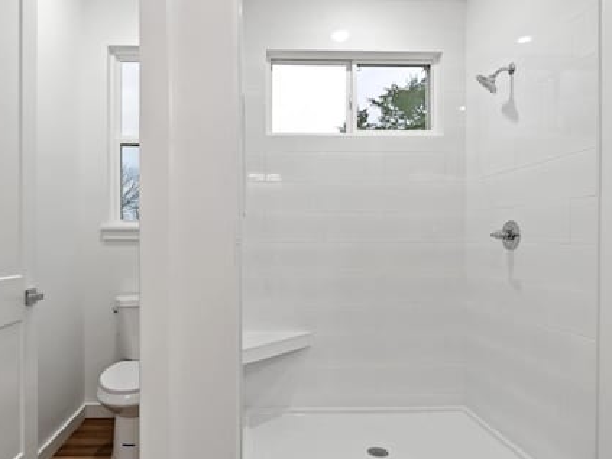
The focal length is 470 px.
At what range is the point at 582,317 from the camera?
1718mm

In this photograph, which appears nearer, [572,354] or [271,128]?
[572,354]

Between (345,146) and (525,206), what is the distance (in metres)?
0.92

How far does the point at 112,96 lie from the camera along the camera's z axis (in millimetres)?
2866

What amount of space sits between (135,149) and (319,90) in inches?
49.4

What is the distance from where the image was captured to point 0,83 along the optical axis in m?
1.54

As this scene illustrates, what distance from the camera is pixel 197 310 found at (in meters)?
0.88

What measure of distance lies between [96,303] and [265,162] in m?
1.38

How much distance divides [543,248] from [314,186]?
1096 mm

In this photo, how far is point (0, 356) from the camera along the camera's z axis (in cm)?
150

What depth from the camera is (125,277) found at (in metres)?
2.78

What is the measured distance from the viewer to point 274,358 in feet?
8.07

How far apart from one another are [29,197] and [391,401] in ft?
6.65

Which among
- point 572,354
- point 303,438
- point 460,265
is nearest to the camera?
point 572,354

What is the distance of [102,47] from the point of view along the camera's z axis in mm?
2795

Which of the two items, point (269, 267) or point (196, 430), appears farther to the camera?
point (269, 267)

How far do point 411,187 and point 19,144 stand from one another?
6.16 feet

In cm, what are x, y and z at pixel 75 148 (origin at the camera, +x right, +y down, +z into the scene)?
(-138, -49, 268)

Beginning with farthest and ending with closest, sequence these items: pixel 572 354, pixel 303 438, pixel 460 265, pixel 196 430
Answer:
1. pixel 460 265
2. pixel 303 438
3. pixel 572 354
4. pixel 196 430

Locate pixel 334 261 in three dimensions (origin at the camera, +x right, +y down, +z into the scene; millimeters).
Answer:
(147, 172, 2524)

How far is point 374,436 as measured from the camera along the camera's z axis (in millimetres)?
2270

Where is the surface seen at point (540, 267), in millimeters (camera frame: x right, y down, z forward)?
(934, 153, 1984)

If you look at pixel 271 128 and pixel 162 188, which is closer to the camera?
pixel 162 188
